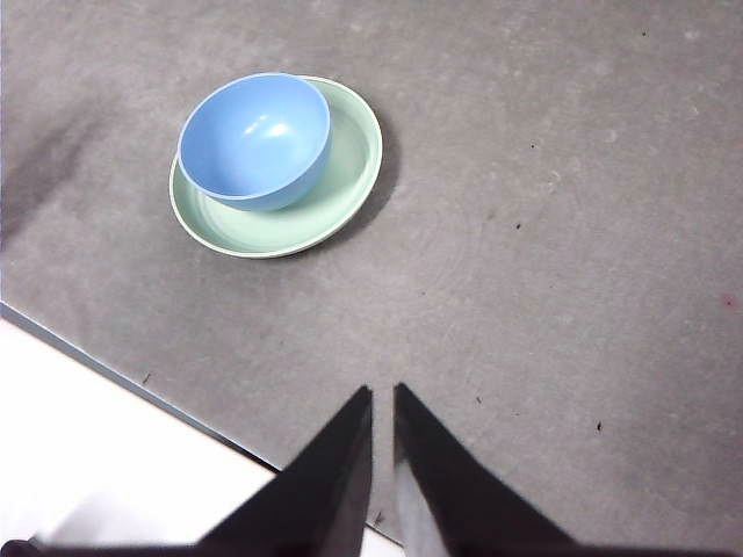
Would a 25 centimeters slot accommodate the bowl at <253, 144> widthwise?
yes

